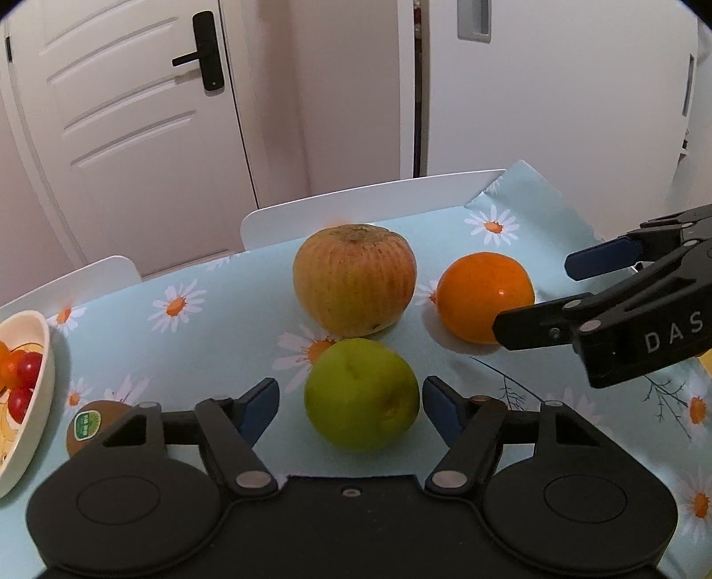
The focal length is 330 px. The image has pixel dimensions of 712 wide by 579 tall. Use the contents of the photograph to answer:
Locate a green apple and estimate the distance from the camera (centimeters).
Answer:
(361,393), 12.9 centimeters

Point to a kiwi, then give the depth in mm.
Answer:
(91, 422), 129 mm

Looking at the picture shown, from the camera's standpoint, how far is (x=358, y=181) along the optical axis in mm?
533

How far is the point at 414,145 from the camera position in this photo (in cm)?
34.2

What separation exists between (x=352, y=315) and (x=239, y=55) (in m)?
1.012

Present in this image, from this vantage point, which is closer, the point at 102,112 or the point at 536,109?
the point at 536,109

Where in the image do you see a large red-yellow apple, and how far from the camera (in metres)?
[353, 279], 0.167 metres

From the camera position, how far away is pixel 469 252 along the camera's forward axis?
263 mm

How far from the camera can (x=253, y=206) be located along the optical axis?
3.724ft

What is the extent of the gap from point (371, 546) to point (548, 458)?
0.045 meters

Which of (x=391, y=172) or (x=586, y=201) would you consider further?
(x=586, y=201)

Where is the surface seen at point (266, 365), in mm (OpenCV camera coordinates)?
(-53, 35, 198)

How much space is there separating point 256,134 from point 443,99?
845 mm

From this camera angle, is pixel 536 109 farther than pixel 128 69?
No

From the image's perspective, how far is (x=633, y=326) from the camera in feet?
0.208

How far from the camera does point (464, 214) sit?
30.1cm

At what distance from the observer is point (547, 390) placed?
17.1 centimetres

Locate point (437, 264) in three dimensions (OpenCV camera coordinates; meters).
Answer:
(0.067, -0.034, 0.254)

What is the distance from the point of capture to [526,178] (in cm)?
26.5

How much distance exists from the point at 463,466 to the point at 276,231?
250 mm
